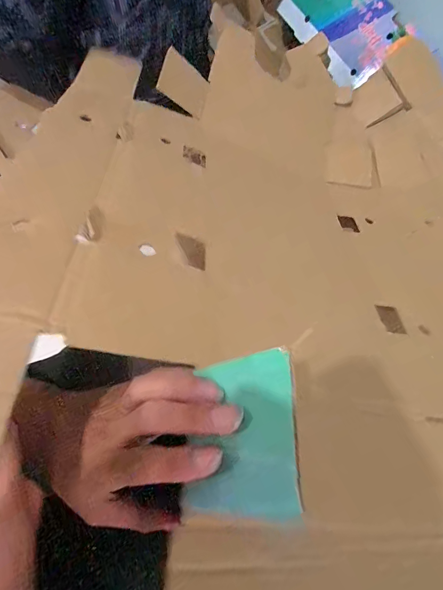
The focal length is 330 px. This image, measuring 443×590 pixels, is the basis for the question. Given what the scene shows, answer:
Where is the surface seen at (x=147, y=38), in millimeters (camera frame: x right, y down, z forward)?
(-158, -551, 672)

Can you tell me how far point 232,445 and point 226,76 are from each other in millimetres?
555

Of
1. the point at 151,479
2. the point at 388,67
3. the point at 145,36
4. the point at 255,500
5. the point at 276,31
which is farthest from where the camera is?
the point at 276,31

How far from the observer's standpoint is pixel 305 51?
0.611m

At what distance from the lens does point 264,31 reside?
966 mm

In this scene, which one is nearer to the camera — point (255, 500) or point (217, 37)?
point (255, 500)

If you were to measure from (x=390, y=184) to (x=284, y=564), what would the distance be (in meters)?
0.580

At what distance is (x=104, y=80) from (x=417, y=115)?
0.729 meters

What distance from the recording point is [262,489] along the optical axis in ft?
0.536

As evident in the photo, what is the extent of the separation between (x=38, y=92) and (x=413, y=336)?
1.014 meters

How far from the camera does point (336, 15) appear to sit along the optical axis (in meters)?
0.783

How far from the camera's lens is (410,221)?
20.65 inches

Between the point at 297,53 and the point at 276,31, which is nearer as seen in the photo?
the point at 297,53

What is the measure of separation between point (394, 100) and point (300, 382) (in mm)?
613

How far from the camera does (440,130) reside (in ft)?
1.969

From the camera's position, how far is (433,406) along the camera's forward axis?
33.5 centimetres

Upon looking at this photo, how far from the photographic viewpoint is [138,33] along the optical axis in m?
0.660

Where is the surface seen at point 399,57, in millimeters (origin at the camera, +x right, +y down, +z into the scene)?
(327, -436, 589)

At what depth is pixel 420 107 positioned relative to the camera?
1.989 ft

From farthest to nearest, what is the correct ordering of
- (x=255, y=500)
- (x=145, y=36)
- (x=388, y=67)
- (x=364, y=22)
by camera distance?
(x=364, y=22) > (x=145, y=36) > (x=388, y=67) > (x=255, y=500)

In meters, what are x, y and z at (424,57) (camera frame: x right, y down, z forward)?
(0.363, -0.426, 0.575)

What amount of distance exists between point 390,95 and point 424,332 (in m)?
0.481
